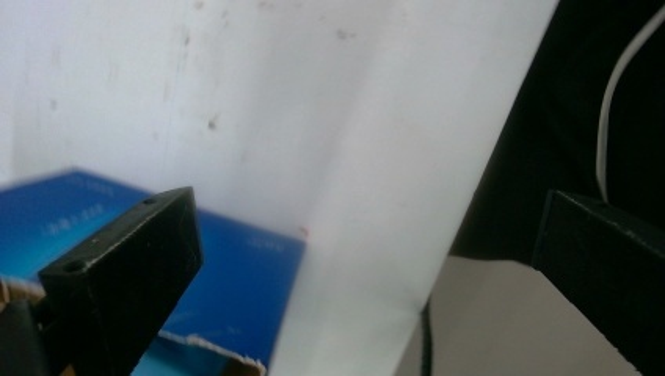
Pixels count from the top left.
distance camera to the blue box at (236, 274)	26.6cm
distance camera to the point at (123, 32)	30.3cm
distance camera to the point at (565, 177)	39.3cm
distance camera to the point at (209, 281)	24.9cm
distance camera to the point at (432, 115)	30.7cm
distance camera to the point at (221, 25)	29.6cm
